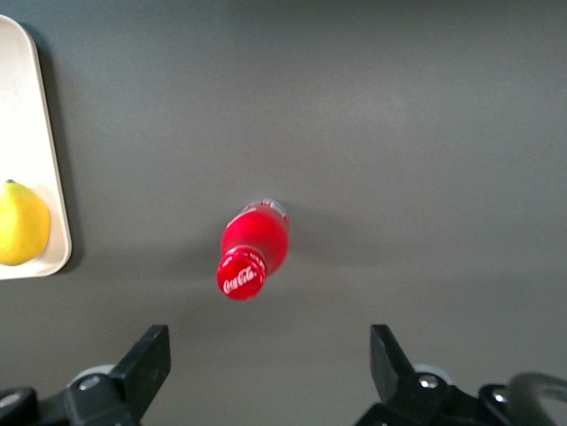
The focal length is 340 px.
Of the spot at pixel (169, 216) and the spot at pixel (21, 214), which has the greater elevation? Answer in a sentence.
Of the spot at pixel (169, 216) and the spot at pixel (21, 214), the spot at pixel (21, 214) is higher.
